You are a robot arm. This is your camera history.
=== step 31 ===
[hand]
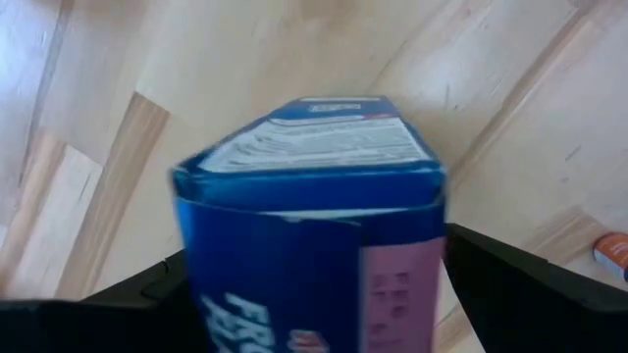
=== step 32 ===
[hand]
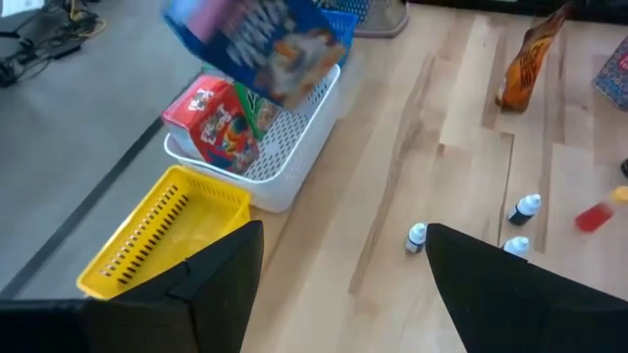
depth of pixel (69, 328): 3.6 cm
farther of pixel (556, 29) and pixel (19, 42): Pixel (19, 42)
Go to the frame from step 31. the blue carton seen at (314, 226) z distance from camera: 5.0 cm
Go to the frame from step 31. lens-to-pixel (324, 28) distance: 14.9 cm
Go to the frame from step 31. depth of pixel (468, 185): 16.4 cm
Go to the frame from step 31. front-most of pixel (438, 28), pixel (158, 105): Pixel (438, 28)
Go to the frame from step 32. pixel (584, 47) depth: 48.2 cm
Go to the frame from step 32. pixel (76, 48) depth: 225.5 cm
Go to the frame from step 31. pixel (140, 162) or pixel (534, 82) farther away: Pixel (140, 162)
